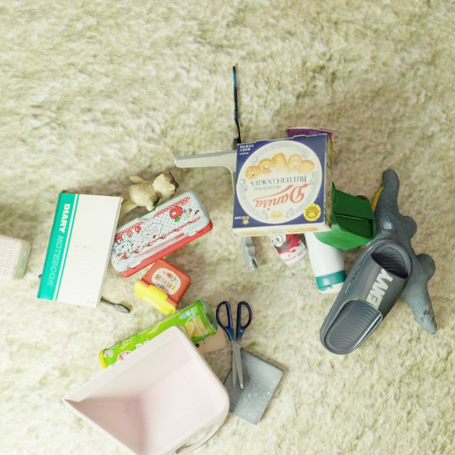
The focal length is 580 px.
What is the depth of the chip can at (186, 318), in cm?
108.2
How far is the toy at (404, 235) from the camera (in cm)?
118.3
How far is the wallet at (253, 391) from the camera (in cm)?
114.0
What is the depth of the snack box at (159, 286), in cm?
111.3
